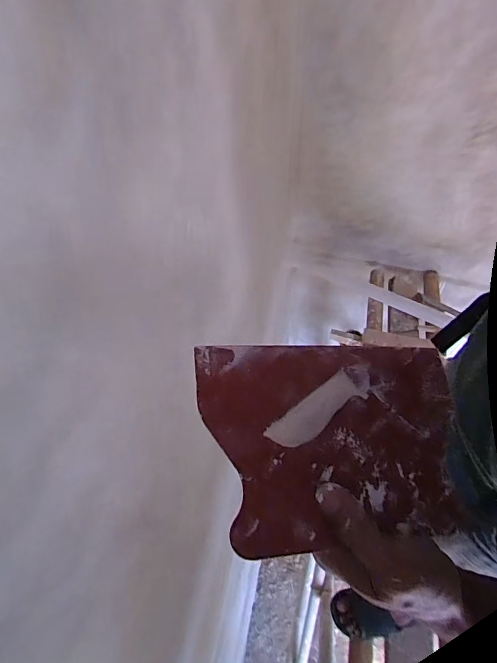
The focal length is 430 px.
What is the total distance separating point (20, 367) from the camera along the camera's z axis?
0.293 metres

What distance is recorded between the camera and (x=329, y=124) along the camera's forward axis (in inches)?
62.97

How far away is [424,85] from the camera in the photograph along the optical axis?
1429 millimetres

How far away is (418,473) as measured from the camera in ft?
1.054

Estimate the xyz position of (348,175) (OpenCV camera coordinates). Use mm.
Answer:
(408, -638, 1750)

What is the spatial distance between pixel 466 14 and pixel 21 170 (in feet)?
5.018

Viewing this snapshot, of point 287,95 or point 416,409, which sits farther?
point 287,95

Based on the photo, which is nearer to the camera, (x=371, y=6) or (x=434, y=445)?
(x=434, y=445)

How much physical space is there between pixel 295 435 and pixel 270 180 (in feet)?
5.385

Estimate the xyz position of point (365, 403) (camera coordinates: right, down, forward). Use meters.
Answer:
(0.091, 0.056, 0.334)

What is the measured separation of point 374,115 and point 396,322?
31.49 inches

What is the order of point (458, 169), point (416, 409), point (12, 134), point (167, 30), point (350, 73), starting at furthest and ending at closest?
point (458, 169) > point (350, 73) > point (167, 30) > point (416, 409) > point (12, 134)

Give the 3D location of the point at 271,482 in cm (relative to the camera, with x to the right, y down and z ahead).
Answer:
(1.6, 10.2, 29.1)

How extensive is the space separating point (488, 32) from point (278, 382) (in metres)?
1.509

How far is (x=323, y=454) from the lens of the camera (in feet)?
1.019

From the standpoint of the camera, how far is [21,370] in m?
0.297

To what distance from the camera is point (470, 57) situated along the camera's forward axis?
1.340 metres

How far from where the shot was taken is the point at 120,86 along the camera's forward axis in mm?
382

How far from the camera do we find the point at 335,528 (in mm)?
286

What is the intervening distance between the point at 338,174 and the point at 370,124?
22.7 centimetres

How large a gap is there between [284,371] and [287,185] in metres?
1.620

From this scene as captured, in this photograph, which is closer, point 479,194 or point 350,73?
point 350,73

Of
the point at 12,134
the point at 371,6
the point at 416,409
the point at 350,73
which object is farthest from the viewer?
the point at 350,73
